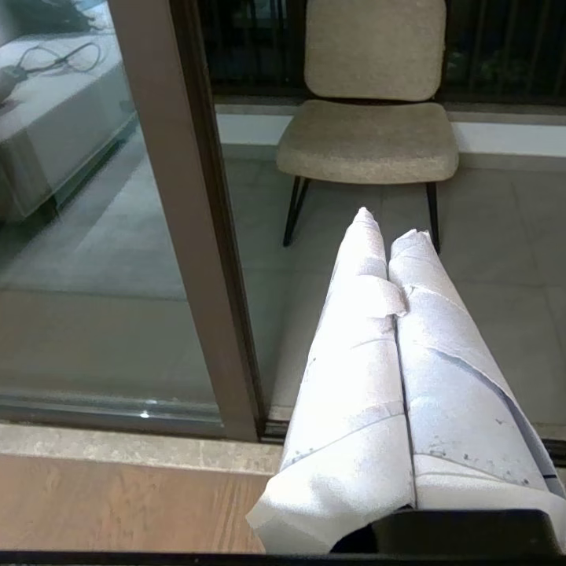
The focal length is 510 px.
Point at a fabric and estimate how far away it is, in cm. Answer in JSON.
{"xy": [350, 144], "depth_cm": 180.1}
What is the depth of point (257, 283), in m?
1.802
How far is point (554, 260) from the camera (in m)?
1.908
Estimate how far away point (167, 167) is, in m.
0.804
